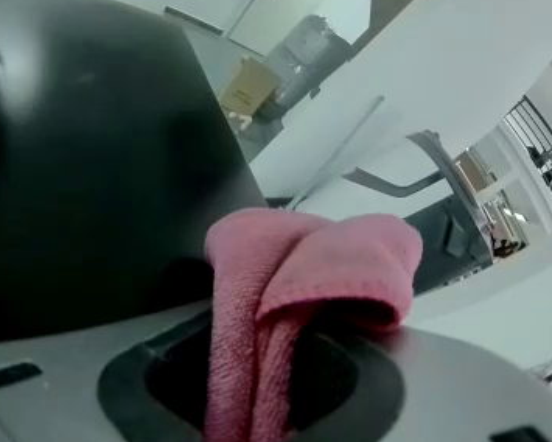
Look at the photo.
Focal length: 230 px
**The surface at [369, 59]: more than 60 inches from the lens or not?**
No

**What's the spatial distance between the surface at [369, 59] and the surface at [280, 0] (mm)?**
2995

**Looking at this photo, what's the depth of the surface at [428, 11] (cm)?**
59.4

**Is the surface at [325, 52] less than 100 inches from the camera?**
Yes

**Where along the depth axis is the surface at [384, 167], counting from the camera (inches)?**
41.7

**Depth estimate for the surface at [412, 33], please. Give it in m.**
0.665

